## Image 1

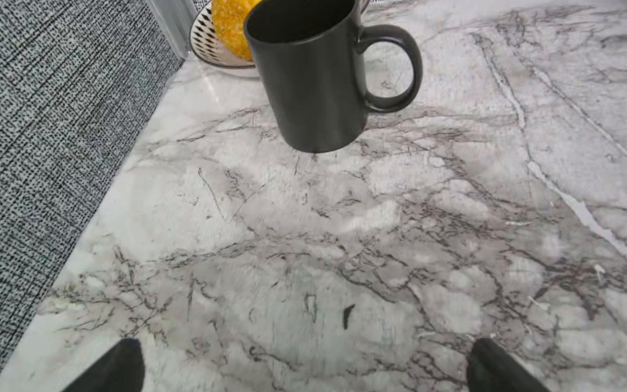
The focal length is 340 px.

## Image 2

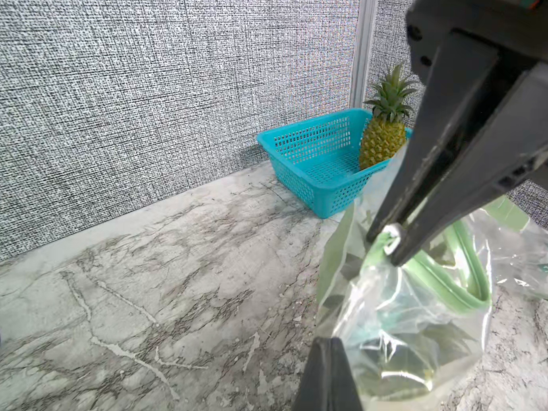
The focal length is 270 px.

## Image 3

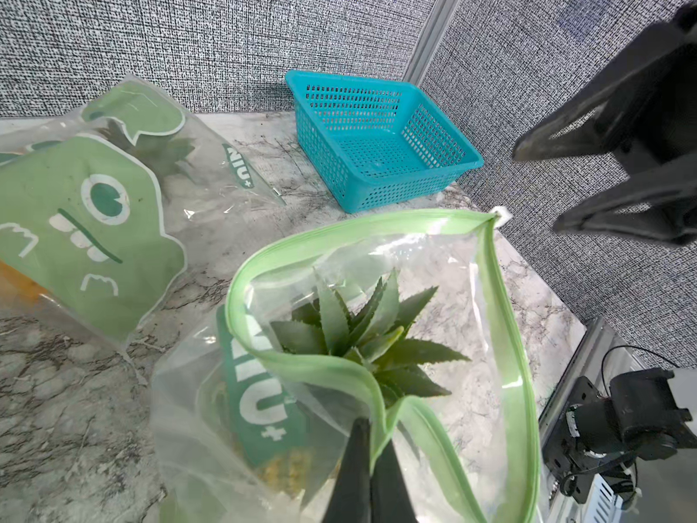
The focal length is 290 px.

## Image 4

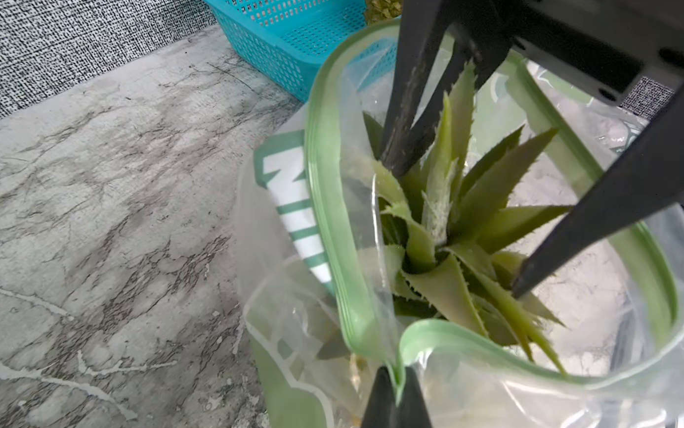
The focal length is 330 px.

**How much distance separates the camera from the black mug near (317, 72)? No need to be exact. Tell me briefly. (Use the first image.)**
About 22 cm.

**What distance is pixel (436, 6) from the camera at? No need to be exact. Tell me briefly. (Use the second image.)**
Estimated at 9 cm.

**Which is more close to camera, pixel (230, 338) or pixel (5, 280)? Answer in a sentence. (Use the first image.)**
It's pixel (230, 338).

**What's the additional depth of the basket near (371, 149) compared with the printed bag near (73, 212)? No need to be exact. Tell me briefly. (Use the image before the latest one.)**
Roughly 39 cm farther from the camera.

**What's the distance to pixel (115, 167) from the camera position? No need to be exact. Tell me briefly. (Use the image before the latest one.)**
Roughly 30 cm from the viewpoint.

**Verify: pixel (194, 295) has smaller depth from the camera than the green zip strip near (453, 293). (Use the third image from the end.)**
No

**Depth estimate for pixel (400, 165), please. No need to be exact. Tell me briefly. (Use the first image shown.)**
Close to 25 cm.

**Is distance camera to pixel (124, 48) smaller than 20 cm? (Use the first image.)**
No

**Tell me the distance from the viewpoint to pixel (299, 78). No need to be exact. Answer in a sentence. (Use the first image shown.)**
That's 22 cm.

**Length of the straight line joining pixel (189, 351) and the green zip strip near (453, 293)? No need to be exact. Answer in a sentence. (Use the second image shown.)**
It's about 36 cm.

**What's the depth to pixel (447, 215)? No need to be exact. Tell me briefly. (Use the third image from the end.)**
Somewhere near 9 cm.

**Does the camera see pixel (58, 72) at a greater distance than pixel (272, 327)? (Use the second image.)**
Yes

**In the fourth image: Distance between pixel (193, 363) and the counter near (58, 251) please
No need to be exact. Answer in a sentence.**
My estimate is 17 cm.

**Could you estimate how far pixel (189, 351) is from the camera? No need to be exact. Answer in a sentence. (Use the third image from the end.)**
The camera is 38 cm from pixel (189, 351).

